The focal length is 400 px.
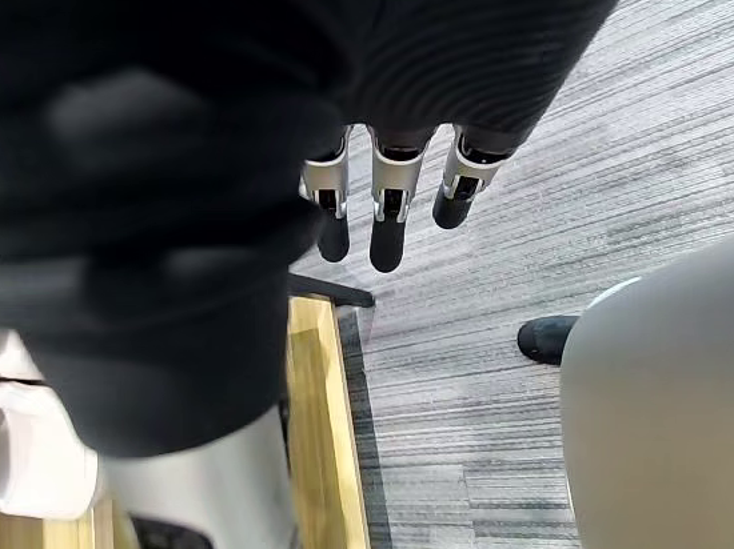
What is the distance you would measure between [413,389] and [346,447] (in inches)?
5.39

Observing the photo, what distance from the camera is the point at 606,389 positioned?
16.4cm

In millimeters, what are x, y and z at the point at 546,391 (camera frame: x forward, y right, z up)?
(541, 241, -157)

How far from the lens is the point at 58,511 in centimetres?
26.4

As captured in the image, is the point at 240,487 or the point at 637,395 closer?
the point at 240,487

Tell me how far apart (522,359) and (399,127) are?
1.773 ft

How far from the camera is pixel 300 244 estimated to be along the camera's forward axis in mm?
58

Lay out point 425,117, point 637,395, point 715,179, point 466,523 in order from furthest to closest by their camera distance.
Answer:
1. point 466,523
2. point 715,179
3. point 637,395
4. point 425,117

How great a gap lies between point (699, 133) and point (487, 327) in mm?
351

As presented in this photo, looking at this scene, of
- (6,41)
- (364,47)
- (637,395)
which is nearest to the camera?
(6,41)

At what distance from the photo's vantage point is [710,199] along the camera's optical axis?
48.0 cm

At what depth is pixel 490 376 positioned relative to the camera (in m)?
0.58

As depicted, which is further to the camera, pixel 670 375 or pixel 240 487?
pixel 670 375

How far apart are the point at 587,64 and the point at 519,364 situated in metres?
0.43

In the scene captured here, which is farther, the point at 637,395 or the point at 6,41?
the point at 637,395

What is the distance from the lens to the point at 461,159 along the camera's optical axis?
0.13m

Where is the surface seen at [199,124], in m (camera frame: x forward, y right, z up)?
(0.042, -0.018, 0.016)

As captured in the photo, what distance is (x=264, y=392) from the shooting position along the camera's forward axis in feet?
0.20

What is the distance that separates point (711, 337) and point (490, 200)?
50.5cm

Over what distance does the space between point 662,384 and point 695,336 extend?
0.02 metres

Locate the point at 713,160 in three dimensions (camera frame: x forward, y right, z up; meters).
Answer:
(0.483, 0.412, 0.136)

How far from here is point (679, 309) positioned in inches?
5.64

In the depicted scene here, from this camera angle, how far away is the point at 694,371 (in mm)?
130
